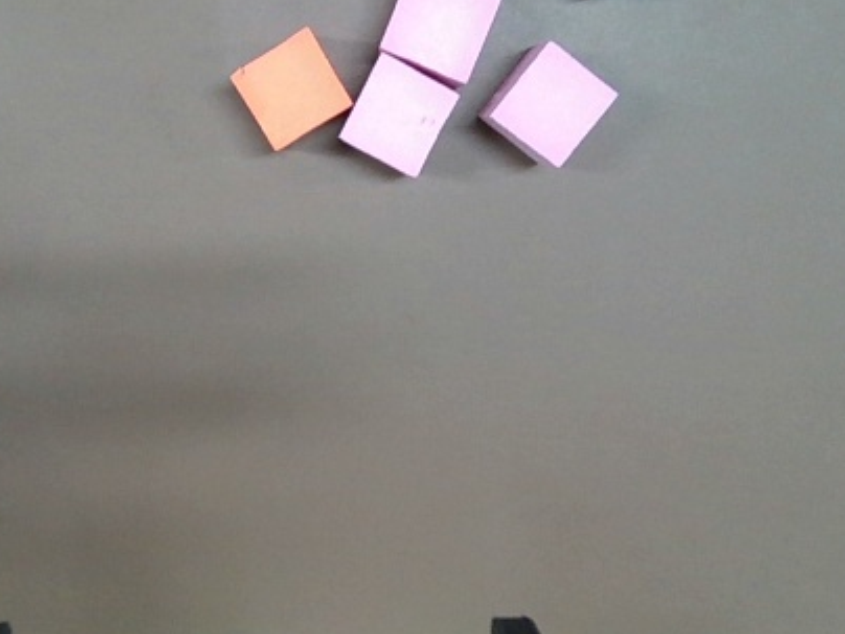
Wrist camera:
Which direction would be a mistaken instruction for sliding from the orange block near (291, 88) over to the purple block near (440, 21) in this image, left or right? Answer: Left
Would the left-right distance between the purple block near (440, 21) and the orange block near (291, 88) start shrinking if the purple block near (440, 21) rolled toward the left of the picture? Answer: Yes
